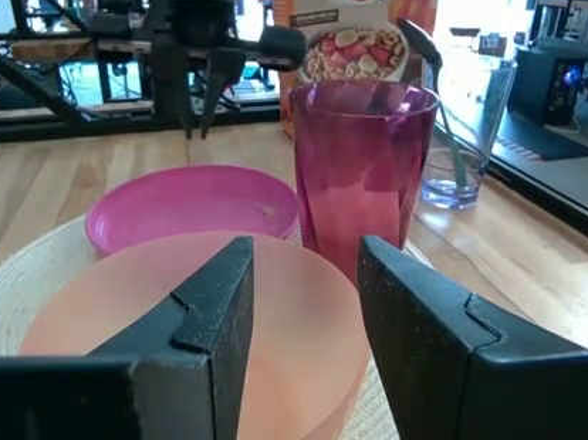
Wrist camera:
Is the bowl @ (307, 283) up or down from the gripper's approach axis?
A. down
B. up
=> A
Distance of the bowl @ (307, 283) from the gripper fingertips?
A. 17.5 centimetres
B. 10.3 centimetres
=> A
